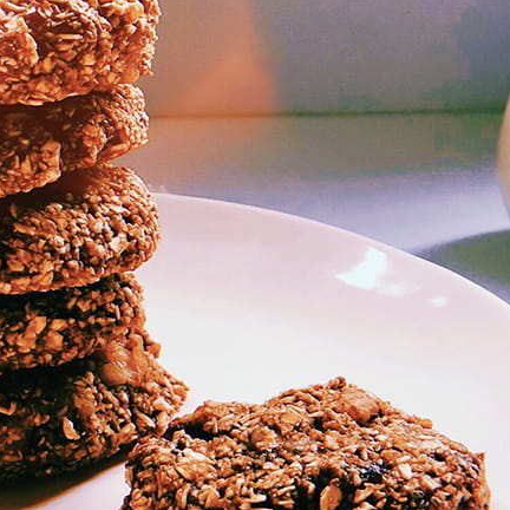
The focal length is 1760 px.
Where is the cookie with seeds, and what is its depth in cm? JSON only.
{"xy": [302, 490], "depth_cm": 30.7}
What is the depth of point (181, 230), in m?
0.43
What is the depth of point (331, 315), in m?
0.39
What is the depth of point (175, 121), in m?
0.63
